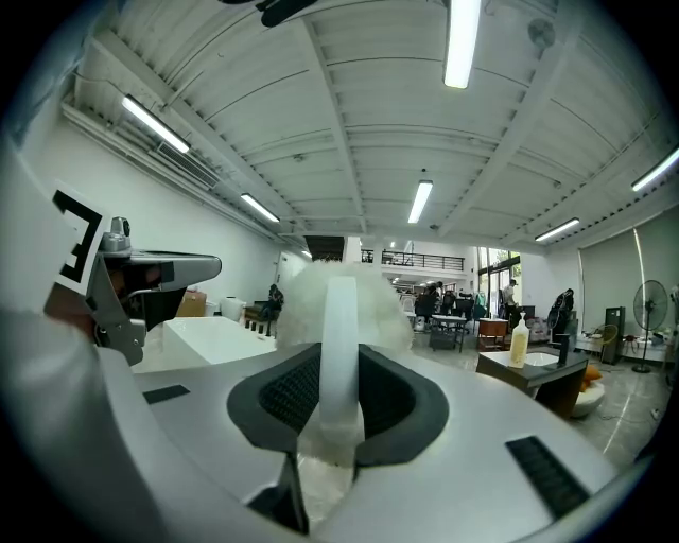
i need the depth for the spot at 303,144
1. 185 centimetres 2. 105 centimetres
1
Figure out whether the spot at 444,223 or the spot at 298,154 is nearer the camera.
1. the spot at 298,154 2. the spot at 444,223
1
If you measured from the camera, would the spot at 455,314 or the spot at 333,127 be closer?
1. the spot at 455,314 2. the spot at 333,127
2
